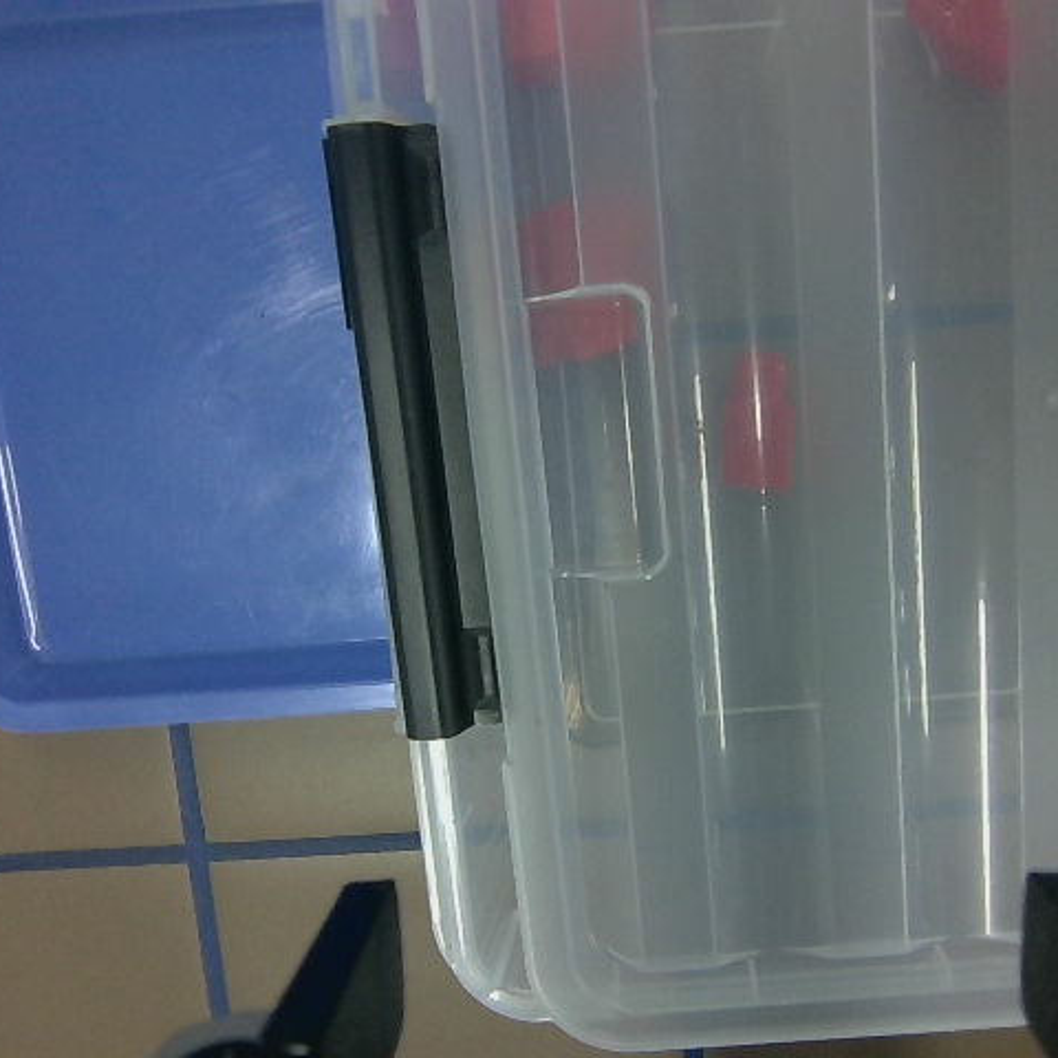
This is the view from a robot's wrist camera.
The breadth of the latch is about 0.028 m.
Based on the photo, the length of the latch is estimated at 0.174 m.
